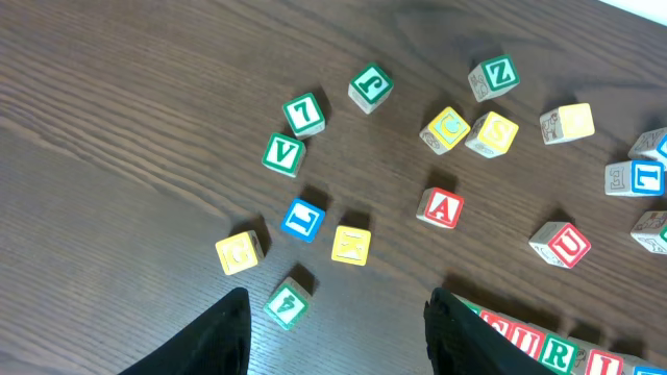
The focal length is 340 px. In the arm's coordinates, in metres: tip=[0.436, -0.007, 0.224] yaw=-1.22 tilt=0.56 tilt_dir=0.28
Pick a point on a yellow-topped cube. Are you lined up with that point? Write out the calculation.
Yellow-topped cube: pixel (448, 128)
Spot straight below the gripper: (324, 247)
Error right in the picture ≈ 0.109 m
Error up in the picture ≈ 0.109 m
Picture right, in the arm's axes = (cos(yaw), sin(yaw)) = (cos(-1.22), sin(-1.22)) = (0.344, -0.939)
Picture up, in the arm's axes = (-sin(yaw), cos(yaw)) = (0.939, 0.344)
Move = error right × picture right + error up × picture up = 0.109 × (0.344, -0.939) + 0.109 × (0.939, 0.344) = (0.140, -0.065) m
Target = tip + move = (0.436, -0.007) + (0.140, -0.065) = (0.576, -0.072) m
Distance to move = √(0.140² + (-0.065)²) = 0.154 m
Lined up (within 0.02 m)? 0.154 ≥ 0.02, so no
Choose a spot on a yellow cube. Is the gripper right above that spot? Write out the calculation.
Yellow cube: pixel (352, 238)
Spot straight below the gripper: (324, 247)
Error right in the picture ≈ 0.024 m
Error up in the picture ≈ 0.010 m
Picture right, in the arm's axes = (cos(yaw), sin(yaw)) = (cos(-1.22), sin(-1.22)) = (0.344, -0.939)
Picture up, in the arm's axes = (-sin(yaw), cos(yaw)) = (0.939, 0.344)
Move = error right × picture right + error up × picture up = 0.024 × (0.344, -0.939) + 0.010 × (0.939, 0.344) = (0.018, -0.019) m
Target = tip + move = (0.436, -0.007) + (0.018, -0.019) = (0.454, -0.026) m
Distance to move = √(0.018² + (-0.019)²) = 0.026 m
Lined up (within 0.02 m)? 0.026 ≥ 0.02, so no
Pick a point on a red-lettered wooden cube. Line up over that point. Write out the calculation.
Red-lettered wooden cube: pixel (441, 204)
Spot straight below the gripper: (324, 247)
Error right in the picture ≈ 0.102 m
Error up in the picture ≈ 0.040 m
Picture right, in the arm's axes = (cos(yaw), sin(yaw)) = (cos(-1.22), sin(-1.22)) = (0.344, -0.939)
Picture up, in the arm's axes = (-sin(yaw), cos(yaw)) = (0.939, 0.344)
Move = error right × picture right + error up × picture up = 0.102 × (0.344, -0.939) + 0.040 × (0.939, 0.344) = (0.073, -0.082) m
Target = tip + move = (0.436, -0.007) + (0.073, -0.082) = (0.509, -0.089) m
Distance to move = √(0.073² + (-0.082)²) = 0.110 m
Lined up before moving (within 0.02 m)? 0.110 ≥ 0.02, so no
